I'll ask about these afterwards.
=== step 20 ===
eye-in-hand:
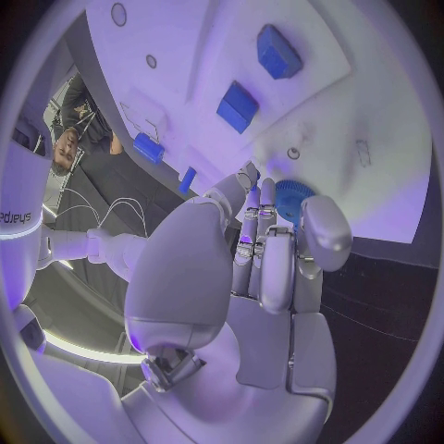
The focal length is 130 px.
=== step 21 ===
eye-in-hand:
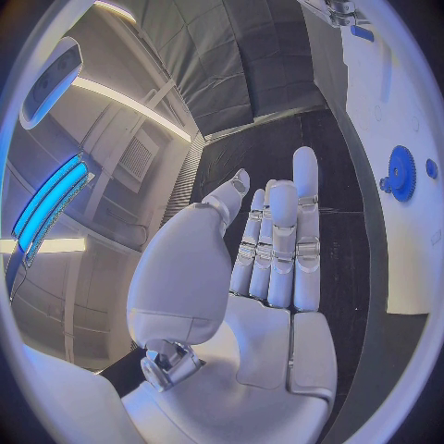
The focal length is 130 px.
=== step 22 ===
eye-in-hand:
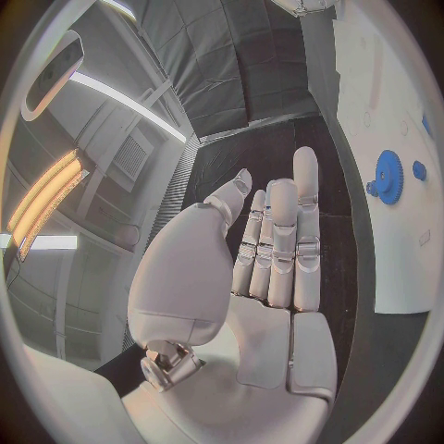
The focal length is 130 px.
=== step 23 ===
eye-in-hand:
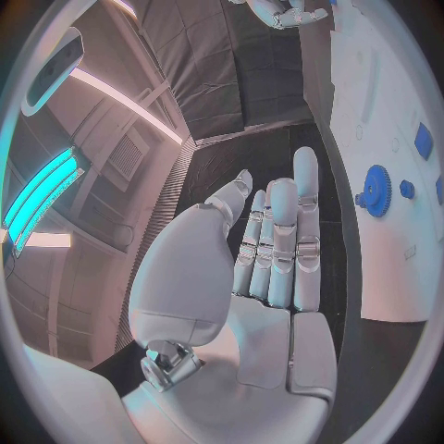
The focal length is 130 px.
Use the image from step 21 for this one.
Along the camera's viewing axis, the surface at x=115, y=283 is 124.4 centimeters out.
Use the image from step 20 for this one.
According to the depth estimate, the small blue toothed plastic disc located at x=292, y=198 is 11.1 centimeters from the camera.
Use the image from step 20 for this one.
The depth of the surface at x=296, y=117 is 6.4 centimeters.
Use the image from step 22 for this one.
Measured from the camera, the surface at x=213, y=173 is 110.1 centimeters away.
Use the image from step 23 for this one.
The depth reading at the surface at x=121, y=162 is 138.4 centimeters.
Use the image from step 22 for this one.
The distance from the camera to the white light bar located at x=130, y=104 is 94.6 centimeters.
